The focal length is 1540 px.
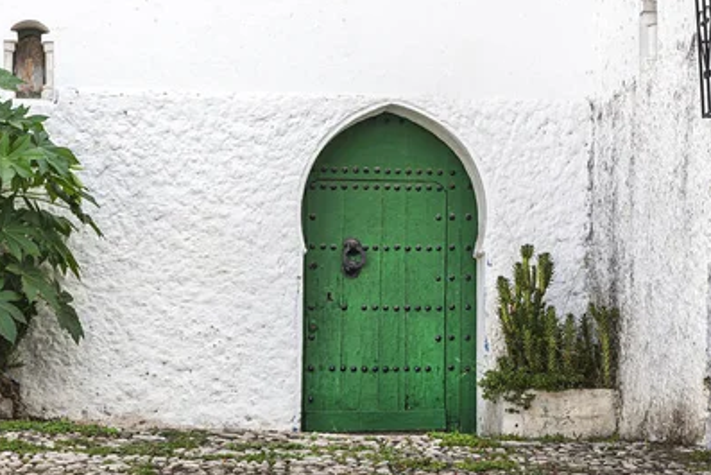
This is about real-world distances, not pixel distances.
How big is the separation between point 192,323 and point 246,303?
38cm

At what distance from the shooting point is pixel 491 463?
803 cm

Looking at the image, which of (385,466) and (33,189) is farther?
(33,189)

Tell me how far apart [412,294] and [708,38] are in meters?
3.19

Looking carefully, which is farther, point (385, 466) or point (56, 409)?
point (56, 409)

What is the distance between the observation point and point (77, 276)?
995 centimetres

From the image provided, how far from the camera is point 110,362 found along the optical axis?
401 inches

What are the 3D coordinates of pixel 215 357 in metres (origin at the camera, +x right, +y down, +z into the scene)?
(-0.93, 0.80, 10.24)

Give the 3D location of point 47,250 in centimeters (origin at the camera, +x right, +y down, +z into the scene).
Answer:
(-189, 8, 945)

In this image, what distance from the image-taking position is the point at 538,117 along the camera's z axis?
34.7ft

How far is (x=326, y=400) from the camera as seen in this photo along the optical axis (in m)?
10.5

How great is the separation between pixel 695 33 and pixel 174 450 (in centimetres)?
373

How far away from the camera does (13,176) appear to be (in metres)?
9.04

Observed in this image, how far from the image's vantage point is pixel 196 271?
10258 mm

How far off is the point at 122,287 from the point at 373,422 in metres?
1.93

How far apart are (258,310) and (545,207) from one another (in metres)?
2.09

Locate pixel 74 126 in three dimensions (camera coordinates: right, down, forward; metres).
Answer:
(-1.86, -0.74, 10.22)

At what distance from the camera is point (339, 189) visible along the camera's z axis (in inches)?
417

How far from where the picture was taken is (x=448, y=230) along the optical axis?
10.7 metres

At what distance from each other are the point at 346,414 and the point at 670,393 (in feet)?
7.97

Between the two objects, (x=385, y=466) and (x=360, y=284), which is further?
(x=360, y=284)
